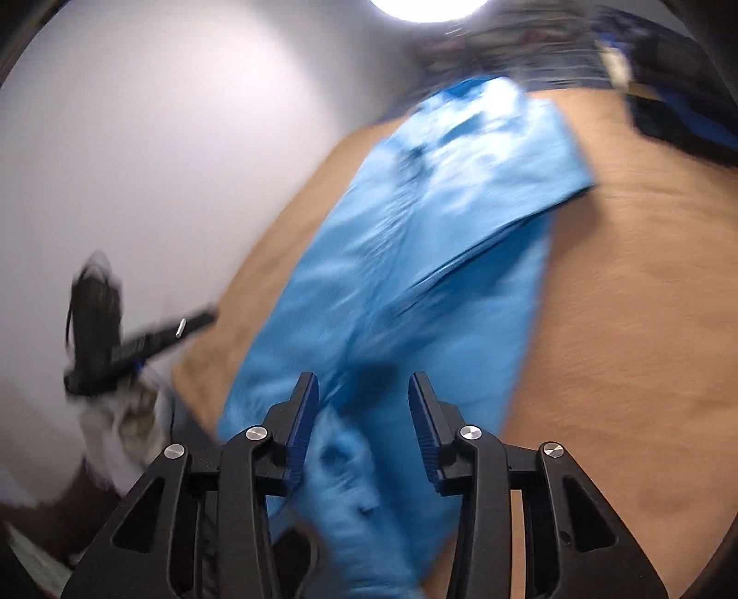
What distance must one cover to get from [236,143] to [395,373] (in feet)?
1.756

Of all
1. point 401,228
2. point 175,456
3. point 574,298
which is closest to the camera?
point 175,456

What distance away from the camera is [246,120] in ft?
1.494

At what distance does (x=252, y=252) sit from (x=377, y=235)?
309mm

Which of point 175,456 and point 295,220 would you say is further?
point 295,220

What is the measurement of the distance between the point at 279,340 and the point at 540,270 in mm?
281

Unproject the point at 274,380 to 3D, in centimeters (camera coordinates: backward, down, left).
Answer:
(-29.1, 7.5, 9.8)

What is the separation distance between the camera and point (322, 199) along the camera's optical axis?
0.502 m

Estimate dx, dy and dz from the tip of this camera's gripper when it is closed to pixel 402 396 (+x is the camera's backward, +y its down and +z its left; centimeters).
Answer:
(-6.8, 2.5, -2.5)

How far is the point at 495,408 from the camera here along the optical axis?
16.3 centimetres

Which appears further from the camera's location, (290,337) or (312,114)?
(312,114)

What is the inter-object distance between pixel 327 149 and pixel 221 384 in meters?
0.589

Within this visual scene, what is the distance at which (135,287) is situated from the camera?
1.179ft

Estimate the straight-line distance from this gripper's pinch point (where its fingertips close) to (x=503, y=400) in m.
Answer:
0.099

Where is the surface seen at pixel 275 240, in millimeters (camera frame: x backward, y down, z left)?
(-499, -132, 168)

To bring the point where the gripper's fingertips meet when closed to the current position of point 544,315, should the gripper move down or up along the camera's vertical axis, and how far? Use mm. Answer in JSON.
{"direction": "up", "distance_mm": 33}

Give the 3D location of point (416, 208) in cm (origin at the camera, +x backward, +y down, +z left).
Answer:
(-31.3, -11.9, -6.0)

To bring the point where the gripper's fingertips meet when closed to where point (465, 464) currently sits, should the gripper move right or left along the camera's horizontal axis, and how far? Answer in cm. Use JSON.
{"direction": "right", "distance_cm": 2.8}

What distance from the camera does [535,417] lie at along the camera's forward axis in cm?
14.8

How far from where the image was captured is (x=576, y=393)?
140 mm

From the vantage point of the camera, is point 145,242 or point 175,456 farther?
point 145,242

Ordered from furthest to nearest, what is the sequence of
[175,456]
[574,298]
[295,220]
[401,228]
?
[295,220] → [401,228] → [574,298] → [175,456]

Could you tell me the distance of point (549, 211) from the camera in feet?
0.714

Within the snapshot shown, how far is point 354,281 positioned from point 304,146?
46.3 cm

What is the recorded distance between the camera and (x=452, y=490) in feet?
0.223

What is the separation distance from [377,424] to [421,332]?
7.8 centimetres

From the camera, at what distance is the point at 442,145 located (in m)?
0.361
